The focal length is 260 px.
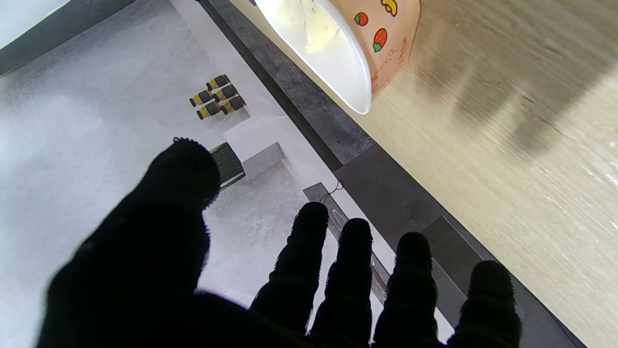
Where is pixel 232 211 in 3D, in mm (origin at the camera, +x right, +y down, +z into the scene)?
(-140, 59, 460)

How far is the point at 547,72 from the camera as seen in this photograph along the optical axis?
125 millimetres

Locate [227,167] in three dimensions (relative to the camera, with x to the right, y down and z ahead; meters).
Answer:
(-0.159, -0.019, 0.489)

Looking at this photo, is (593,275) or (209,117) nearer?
(593,275)

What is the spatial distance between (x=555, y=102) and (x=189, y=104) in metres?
0.59

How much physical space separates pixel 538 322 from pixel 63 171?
2.817ft

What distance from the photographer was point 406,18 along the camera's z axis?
158mm

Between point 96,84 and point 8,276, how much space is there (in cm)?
43.1

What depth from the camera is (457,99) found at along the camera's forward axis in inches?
7.64

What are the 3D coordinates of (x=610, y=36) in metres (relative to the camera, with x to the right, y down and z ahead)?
(0.111, -0.053, 0.095)

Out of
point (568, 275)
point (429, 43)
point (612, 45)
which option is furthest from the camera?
point (568, 275)

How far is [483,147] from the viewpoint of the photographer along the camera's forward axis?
209mm

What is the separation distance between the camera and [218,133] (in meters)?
0.53

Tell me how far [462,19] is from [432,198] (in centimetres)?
32.2

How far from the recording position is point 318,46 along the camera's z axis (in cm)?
25.5

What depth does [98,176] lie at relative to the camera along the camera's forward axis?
1.705ft

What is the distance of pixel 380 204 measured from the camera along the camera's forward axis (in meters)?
0.44

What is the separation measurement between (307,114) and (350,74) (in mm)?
292

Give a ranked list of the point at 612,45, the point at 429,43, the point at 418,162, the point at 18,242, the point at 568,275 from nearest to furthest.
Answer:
the point at 612,45 → the point at 429,43 → the point at 568,275 → the point at 418,162 → the point at 18,242

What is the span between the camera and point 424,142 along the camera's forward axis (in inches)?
11.51

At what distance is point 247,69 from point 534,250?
0.58 meters

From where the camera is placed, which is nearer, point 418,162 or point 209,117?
point 418,162
